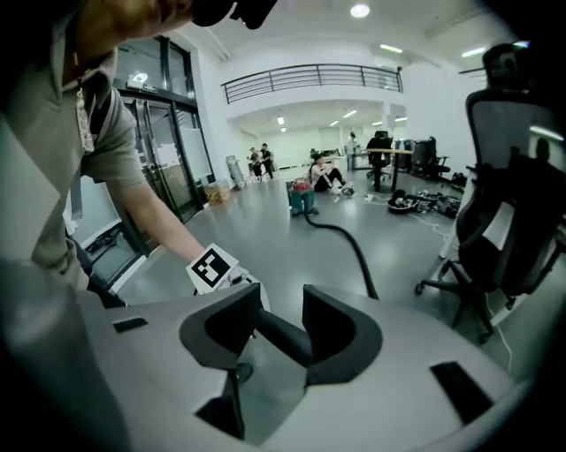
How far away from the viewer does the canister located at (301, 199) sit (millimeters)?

around 1723 mm

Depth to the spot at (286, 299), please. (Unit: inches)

around 32.3 in

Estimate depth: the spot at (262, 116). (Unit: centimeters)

around 383.3 cm

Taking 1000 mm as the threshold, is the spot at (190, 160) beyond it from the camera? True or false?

true

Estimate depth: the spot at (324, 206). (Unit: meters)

around 2.105 m

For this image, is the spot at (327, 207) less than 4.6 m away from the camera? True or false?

true

